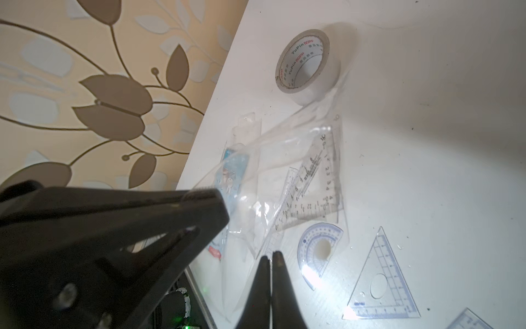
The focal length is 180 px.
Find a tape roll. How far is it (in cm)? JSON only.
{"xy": [307, 69], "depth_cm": 33.5}
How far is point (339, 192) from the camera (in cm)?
25.7
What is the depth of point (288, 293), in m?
0.070
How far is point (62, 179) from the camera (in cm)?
44.6
